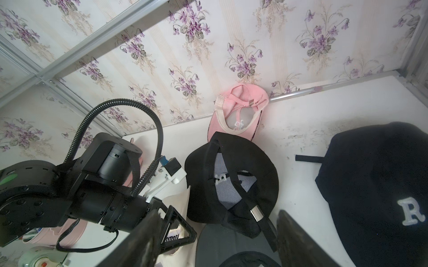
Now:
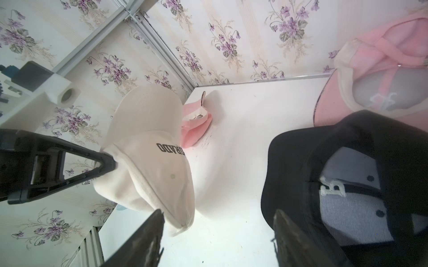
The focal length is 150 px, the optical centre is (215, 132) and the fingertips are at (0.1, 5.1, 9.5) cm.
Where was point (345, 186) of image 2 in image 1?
[226, 175]
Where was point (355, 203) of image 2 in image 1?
[230, 182]
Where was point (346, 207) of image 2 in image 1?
[228, 186]
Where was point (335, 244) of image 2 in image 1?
[225, 209]
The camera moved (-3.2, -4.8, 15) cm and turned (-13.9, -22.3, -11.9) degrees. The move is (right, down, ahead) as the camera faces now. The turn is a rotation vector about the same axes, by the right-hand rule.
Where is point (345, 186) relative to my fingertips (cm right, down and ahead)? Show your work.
Match in image 1: (226, 175)
Lens distortion: small
Without the rotation = (226, 175) rotated by (13.9, 22.3, 11.9) degrees = (281, 147)
Parallax in x = 281 - 345 = -64 px
Pixels from centre = 281 - 215 = 66 px
Depth = (focal length × move right - pixels from centre × move ahead) / parallax = (150 × (-3.2) - 66 × 15) / (-64) = (-480 - 990) / (-64) = -1470 / (-64) = 23.0 cm
Right of the camera ≈ 20.0 cm
Down from the camera ≈ 7.8 cm
From the fingertips = (right, down, depth) - fingertips = (20.0, 7.8, 23.0) - (0.1, 5.1, 9.5) = (19.9, 2.7, 13.5) cm
Between the fingers? no
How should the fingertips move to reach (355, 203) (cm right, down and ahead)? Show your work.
Match in image 1: (230, 182)
Lens distortion: small
Without the rotation = (230, 182) rotated by (13.9, 22.3, 11.9) degrees = (284, 155)
Parallax in x = 284 - 355 = -71 px
Pixels from centre = 284 - 215 = 69 px
Depth = (focal length × move right - pixels from centre × move ahead) / parallax = (150 × (-3.2) - 69 × 15) / (-71) = (-480 - 1035) / (-71) = -1515 / (-71) = 21.3 cm
Right of the camera ≈ 20.0 cm
Down from the camera ≈ 9.5 cm
From the fingertips = (right, down, depth) - fingertips = (20.0, 9.5, 21.3) - (0.1, 5.1, 9.5) = (19.9, 4.4, 11.8) cm
Between the fingers? no
